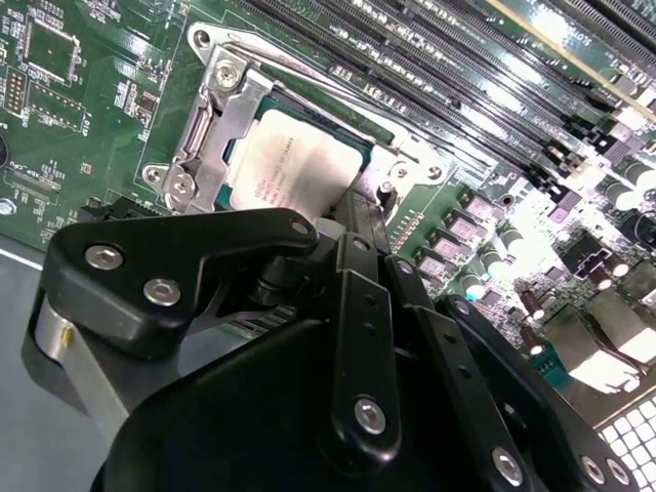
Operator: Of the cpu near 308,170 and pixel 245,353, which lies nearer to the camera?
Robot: pixel 245,353
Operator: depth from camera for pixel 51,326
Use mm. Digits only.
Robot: 75
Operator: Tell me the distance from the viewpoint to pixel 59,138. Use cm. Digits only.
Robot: 15.7
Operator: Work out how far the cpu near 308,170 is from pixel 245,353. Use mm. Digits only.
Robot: 88
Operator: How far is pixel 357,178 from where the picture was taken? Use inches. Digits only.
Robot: 6.0
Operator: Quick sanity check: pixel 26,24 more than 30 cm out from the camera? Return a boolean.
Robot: false
